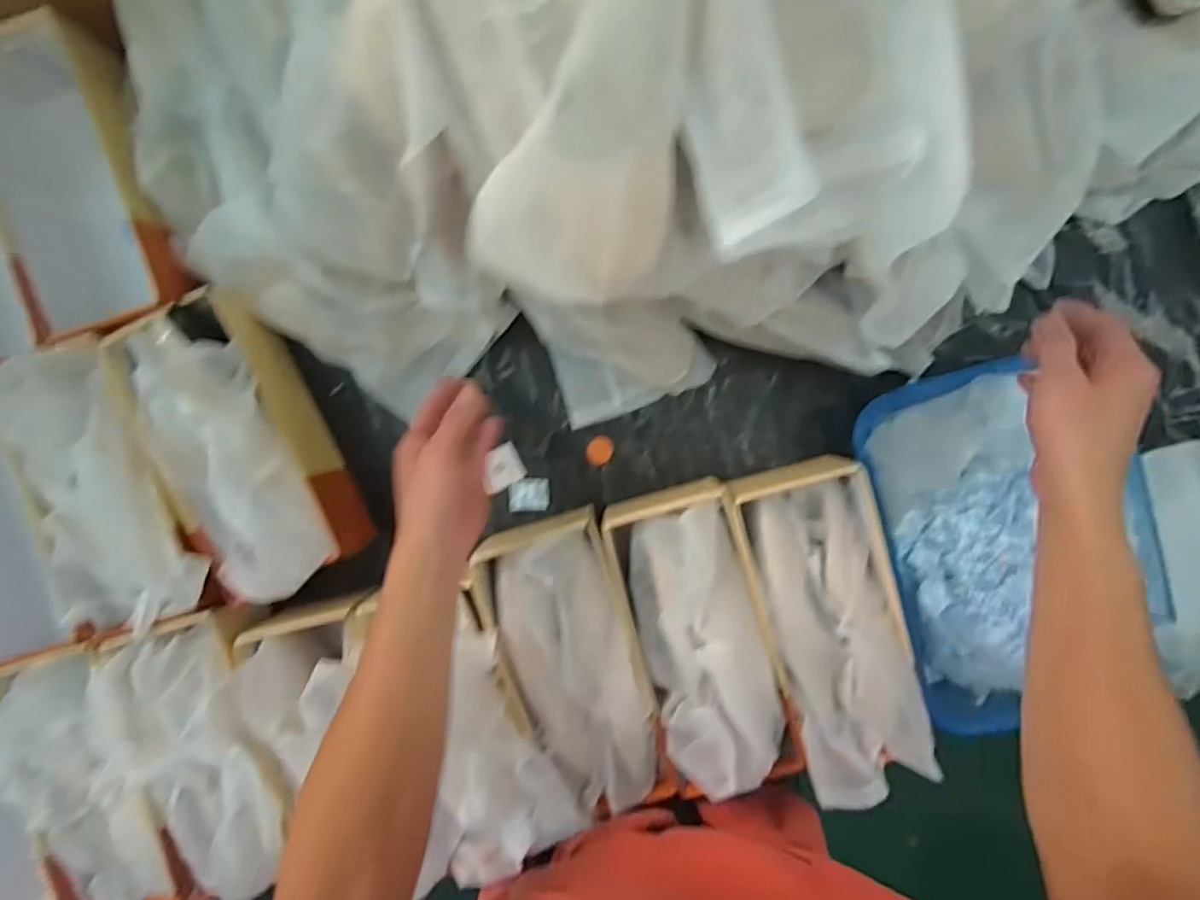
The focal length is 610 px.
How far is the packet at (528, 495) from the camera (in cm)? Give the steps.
Opposite edges: (507, 494), (550, 494)
Actual size ≈ 4.6 cm
Size in pixels = 550 - 507 = 43 px
Distance from the camera = focal length * actual size / size in pixels = 610 * 4.6 / 43 = 65.3 cm
